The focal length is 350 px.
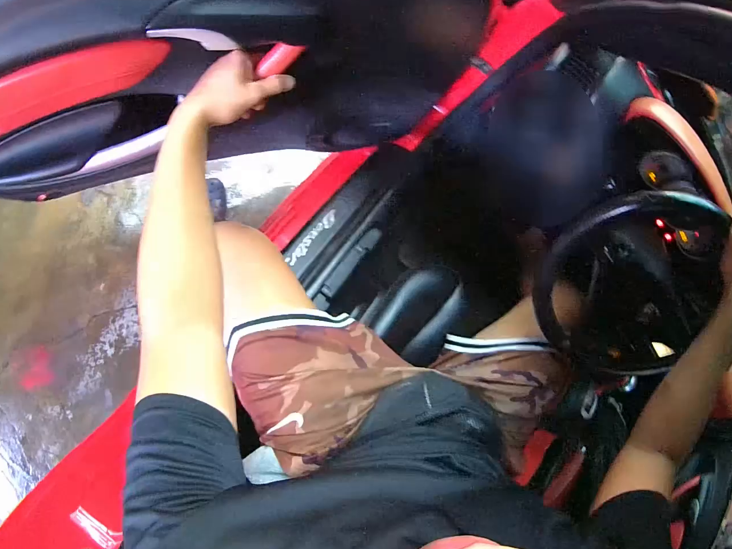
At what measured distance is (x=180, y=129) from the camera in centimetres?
30.9

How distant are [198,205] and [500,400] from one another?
528 mm

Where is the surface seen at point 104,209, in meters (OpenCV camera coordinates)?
(-0.791, -0.188, 0.835)

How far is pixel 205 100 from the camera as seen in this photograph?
1.046ft

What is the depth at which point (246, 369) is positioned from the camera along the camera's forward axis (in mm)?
452

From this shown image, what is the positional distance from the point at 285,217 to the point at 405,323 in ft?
1.132

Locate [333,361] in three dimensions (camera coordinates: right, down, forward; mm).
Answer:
(-47, 122, 486)

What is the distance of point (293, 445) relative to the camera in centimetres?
42.3

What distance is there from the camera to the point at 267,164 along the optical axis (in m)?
1.436

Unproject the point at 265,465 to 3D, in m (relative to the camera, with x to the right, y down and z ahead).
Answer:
(-0.137, 0.259, 0.414)

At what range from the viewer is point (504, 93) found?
1.988ft

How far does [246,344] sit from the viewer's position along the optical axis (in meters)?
0.454

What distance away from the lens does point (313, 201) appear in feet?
2.513

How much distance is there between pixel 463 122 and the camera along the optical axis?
0.741 metres
